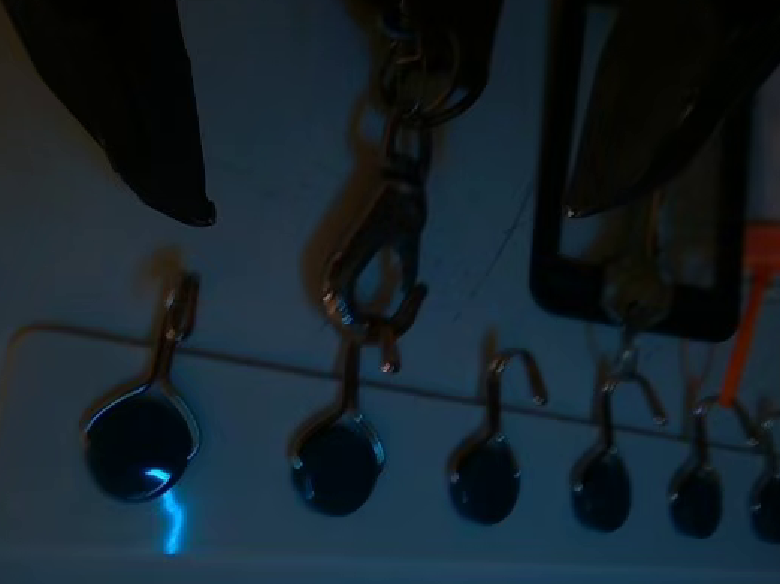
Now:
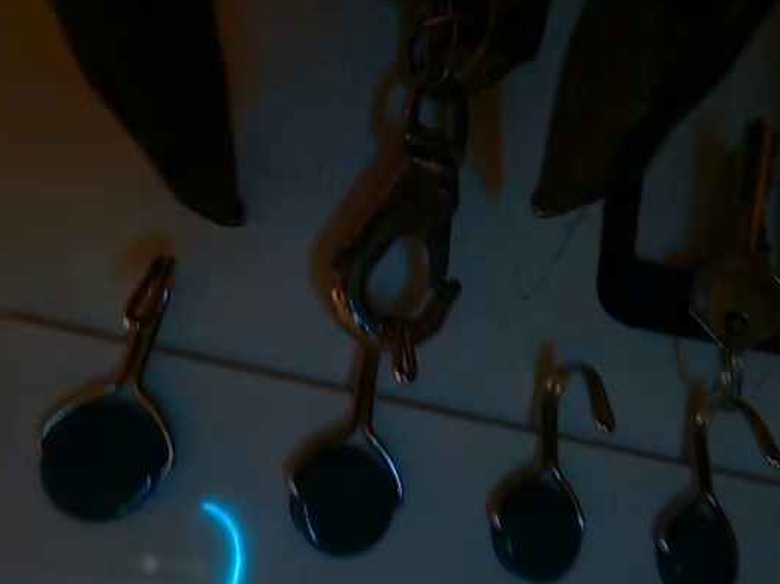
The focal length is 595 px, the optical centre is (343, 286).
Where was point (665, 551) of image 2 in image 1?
[578, 492]
